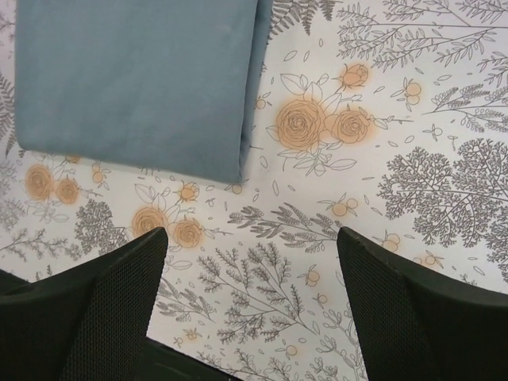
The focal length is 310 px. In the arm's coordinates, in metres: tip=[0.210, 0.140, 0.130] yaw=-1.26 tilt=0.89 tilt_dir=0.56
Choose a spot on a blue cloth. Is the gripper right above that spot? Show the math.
Blue cloth: at (131, 82)
Spot straight below the gripper: (293, 214)
Offset right in the picture ~ -0.136 m
Offset up in the picture ~ 0.112 m
Picture right, in the arm's axes = (cos(yaw), sin(yaw)) = (cos(-1.26), sin(-1.26)) = (0.306, -0.952)
Picture up, in the arm's axes = (-sin(yaw), cos(yaw)) = (0.952, 0.306)
Move = offset right * picture right + offset up * picture up = -0.136 * (0.306, -0.952) + 0.112 * (0.952, 0.306) = (0.065, 0.164) m
New position = tip + move = (0.210, 0.140) + (0.065, 0.164) = (0.275, 0.304) m
Length of the move = sqrt(0.065**2 + 0.164**2) = 0.176 m
Lined up (within 0.02 m)? 0.176 >= 0.02, so no
